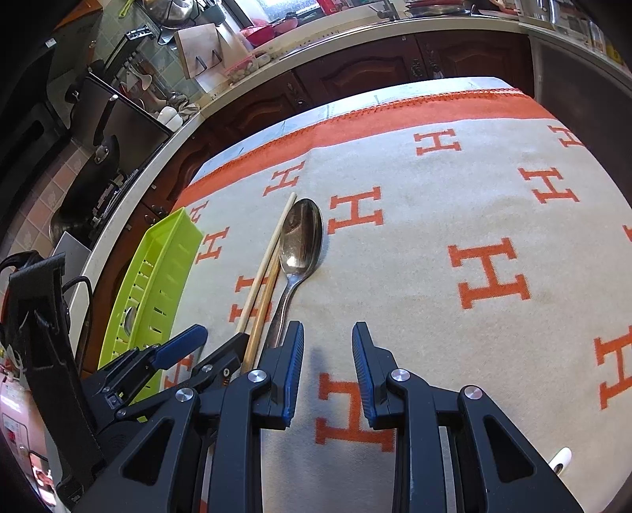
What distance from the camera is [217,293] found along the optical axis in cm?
21.4

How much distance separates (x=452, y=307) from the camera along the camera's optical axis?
12.5 cm

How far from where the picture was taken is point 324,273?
0.571 feet

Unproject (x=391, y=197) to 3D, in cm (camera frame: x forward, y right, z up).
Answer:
(18.6, 5.2, 5.9)

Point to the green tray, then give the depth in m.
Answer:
[158,284], 0.212 m

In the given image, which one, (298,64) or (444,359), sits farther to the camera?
(298,64)

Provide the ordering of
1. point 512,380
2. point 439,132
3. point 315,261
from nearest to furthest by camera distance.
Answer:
point 512,380 → point 315,261 → point 439,132

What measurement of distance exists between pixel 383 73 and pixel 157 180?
2.264ft

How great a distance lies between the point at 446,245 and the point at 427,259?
0.055 ft

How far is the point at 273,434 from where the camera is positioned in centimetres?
12.6

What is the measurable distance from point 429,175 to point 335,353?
0.160 metres

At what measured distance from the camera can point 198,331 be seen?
0.183 meters

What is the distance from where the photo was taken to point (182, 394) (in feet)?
0.209

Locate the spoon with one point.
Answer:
(300, 237)

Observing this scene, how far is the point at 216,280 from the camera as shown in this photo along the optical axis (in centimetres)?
22.4

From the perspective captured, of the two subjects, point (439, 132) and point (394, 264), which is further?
point (439, 132)

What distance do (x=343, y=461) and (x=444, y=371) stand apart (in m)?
0.074

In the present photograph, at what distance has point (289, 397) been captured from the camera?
7.3 cm

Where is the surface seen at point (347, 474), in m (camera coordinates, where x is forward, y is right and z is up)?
(0.098, 0.011, -0.112)
